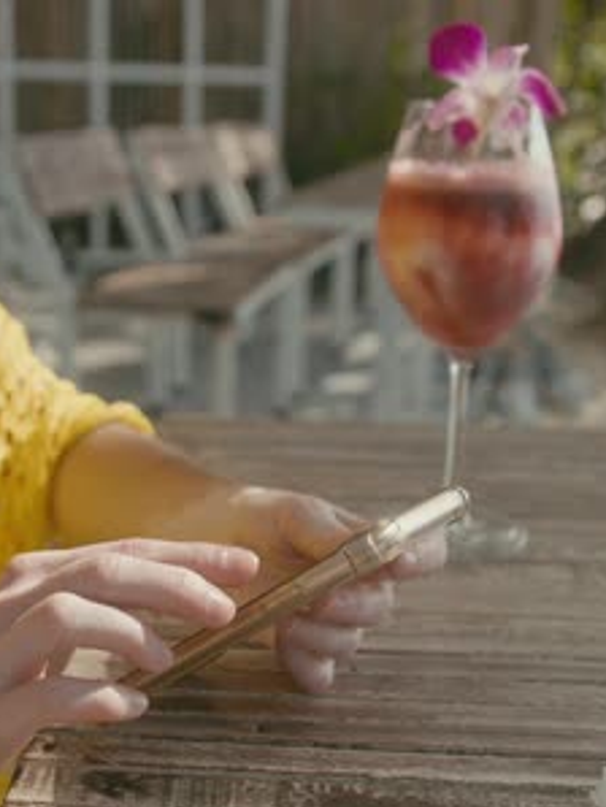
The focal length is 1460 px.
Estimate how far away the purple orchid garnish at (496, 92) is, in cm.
110.6
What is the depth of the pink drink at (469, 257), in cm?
120.3
